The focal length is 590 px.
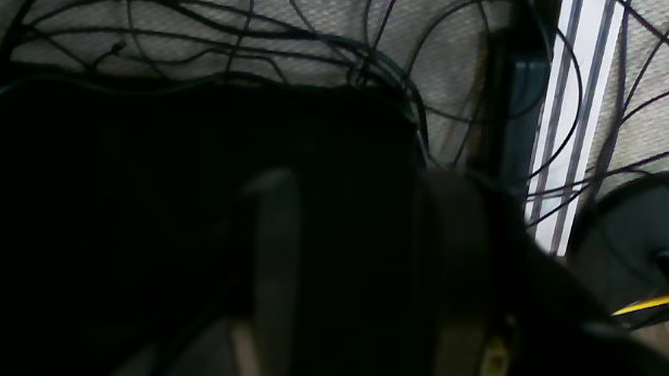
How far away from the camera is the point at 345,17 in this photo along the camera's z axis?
582mm

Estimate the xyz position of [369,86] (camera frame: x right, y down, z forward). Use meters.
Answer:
(0.037, -0.100, 0.606)

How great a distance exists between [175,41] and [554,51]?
36.4cm

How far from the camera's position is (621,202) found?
655mm

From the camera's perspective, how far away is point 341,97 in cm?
58.4

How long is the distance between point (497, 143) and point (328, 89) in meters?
0.178

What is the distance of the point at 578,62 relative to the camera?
564 millimetres

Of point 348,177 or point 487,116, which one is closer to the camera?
point 348,177

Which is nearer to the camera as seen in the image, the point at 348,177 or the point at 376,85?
the point at 348,177

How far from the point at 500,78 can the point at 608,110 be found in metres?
0.137

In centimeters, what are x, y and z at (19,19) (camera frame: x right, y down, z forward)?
(-29.9, -15.8, 59.9)

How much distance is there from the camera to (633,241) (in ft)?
2.174

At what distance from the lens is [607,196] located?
2.169ft

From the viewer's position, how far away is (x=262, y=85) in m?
0.603

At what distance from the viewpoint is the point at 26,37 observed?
610 mm

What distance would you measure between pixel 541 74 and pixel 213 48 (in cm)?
31.6

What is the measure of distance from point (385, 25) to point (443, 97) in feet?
0.302

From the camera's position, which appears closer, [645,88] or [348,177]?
[348,177]

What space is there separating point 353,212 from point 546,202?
0.317m

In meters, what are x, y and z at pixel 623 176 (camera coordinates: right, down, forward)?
(0.327, -0.012, 0.649)

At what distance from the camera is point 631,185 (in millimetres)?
652
